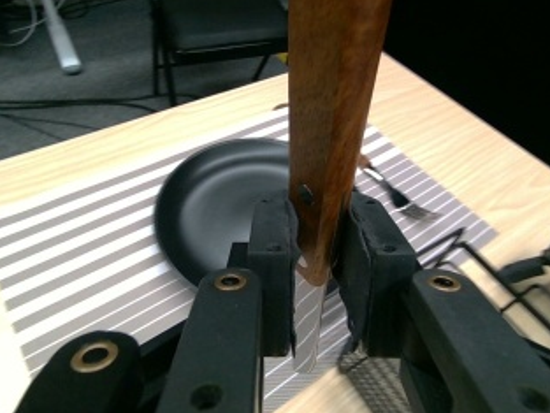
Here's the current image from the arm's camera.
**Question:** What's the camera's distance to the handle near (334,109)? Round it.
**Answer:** 7 centimeters

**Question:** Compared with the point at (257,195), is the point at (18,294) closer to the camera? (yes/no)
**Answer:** Yes

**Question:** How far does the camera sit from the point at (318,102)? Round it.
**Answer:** 7 centimeters

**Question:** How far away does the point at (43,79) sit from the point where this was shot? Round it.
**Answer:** 151 centimeters

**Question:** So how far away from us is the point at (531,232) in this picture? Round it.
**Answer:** 42 centimeters

